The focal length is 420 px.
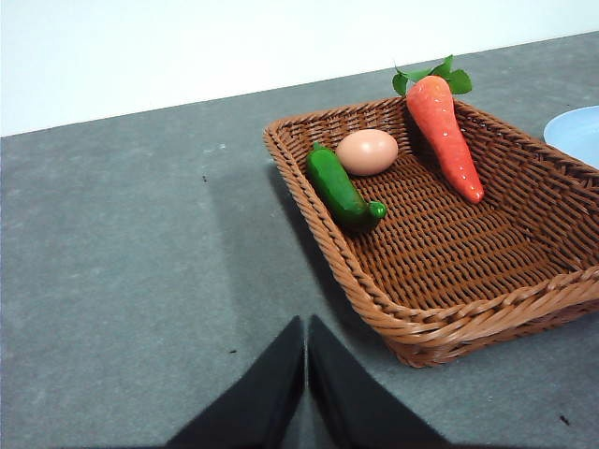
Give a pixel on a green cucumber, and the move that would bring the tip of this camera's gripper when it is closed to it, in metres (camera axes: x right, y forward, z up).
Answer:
[339, 190], offset (0.026, 0.225, 0.058)

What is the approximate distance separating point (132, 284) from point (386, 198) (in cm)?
22.3

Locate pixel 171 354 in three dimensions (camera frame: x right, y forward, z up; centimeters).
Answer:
(-8.6, 27.2, -8.2)

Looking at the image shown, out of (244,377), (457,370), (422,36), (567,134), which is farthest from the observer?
(422,36)

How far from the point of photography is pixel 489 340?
23.4 cm

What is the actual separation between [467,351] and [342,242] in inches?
3.58

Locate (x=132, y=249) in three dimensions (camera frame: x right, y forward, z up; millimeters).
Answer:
(-151, 371, -21)

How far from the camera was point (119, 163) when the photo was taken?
527 mm

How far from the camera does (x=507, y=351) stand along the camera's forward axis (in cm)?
25.1

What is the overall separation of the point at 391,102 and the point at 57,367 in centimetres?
36.5

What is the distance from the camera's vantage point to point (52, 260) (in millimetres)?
368

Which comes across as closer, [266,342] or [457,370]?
[457,370]

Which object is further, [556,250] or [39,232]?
[39,232]

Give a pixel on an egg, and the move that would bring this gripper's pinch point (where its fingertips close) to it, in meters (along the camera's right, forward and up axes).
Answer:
(365, 152), offset (0.053, 0.268, 0.096)

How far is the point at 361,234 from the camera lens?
339 millimetres

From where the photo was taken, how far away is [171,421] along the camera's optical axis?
0.767ft

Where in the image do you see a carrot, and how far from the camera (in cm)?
(448, 136), 37.7 cm

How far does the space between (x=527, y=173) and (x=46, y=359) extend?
0.365 meters

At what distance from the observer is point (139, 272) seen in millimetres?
344

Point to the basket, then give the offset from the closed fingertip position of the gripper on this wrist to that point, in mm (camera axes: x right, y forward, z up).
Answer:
[374, 299], offset (32, 83, -7)

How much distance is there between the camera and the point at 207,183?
460mm
